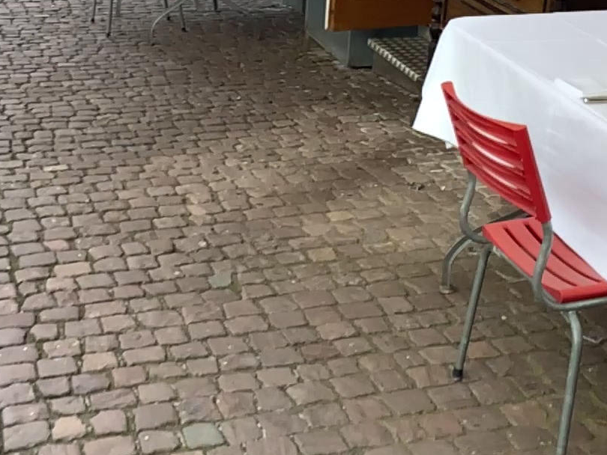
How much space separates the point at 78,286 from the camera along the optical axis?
3431mm

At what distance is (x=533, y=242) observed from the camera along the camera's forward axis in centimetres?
263

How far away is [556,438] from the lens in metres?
2.61

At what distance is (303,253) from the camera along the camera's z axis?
370 centimetres

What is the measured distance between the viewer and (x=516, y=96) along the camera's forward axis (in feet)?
9.34

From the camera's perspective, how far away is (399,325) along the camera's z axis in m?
3.20

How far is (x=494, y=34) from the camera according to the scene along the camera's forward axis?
3231mm

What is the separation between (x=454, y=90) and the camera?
10.2 ft

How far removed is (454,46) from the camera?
3.27 m
